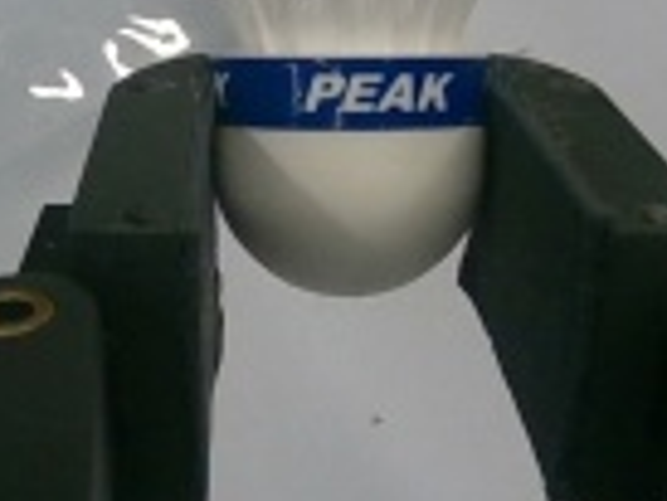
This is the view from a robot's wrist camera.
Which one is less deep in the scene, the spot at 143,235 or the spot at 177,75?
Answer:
The spot at 143,235
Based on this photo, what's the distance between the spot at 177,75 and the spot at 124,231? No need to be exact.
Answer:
3 cm
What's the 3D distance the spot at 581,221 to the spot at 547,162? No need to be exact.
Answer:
1 cm
